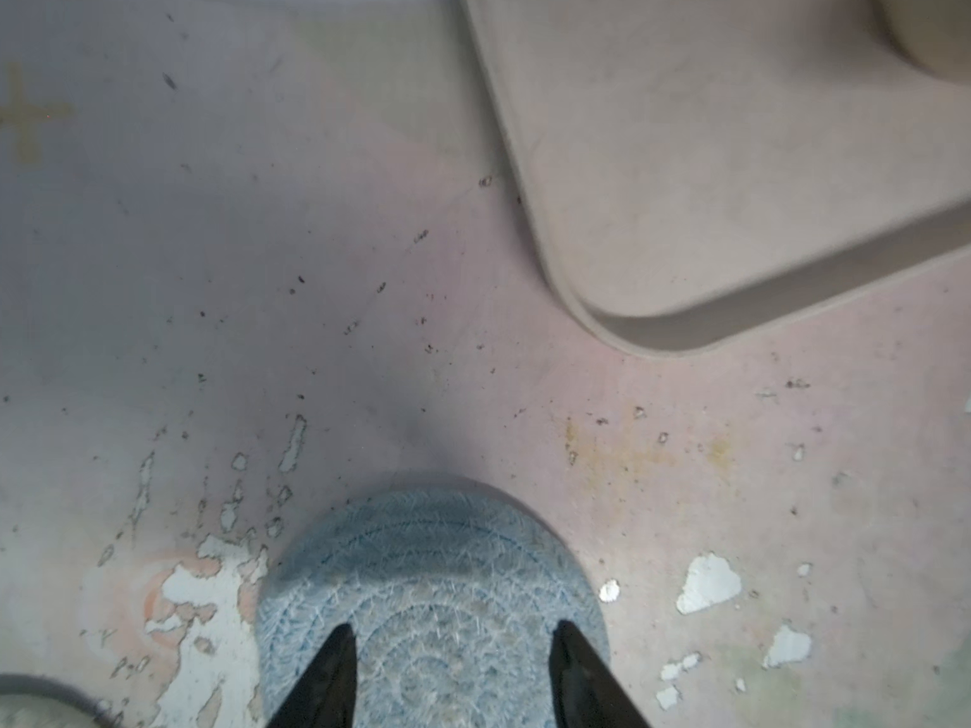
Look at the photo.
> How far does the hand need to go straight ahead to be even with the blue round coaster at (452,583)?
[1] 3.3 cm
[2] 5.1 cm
[1]
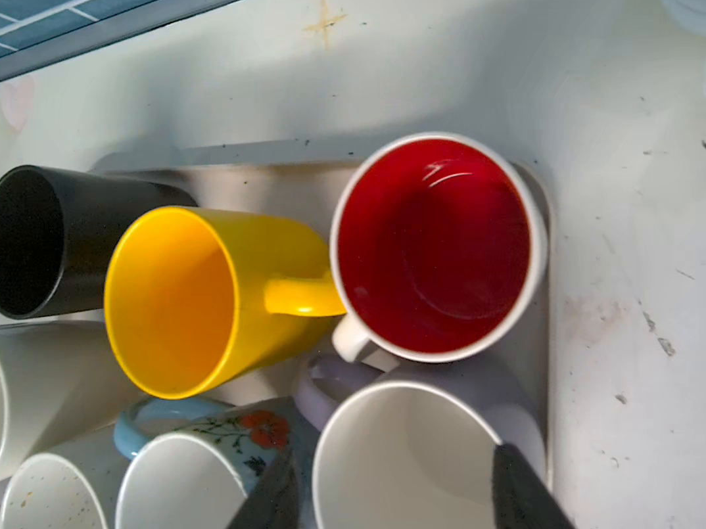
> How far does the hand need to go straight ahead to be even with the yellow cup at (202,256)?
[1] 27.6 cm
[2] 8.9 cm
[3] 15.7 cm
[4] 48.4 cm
[3]
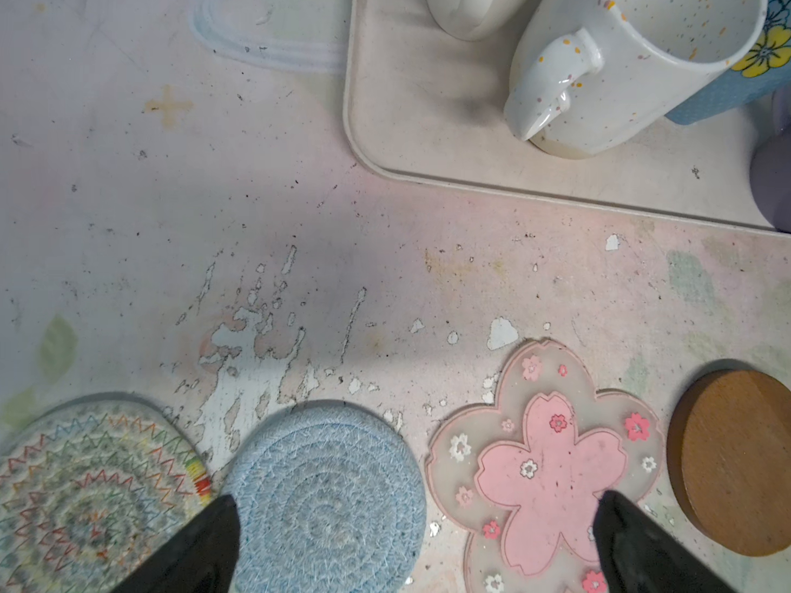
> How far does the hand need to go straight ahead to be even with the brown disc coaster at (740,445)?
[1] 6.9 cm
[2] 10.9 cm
[2]
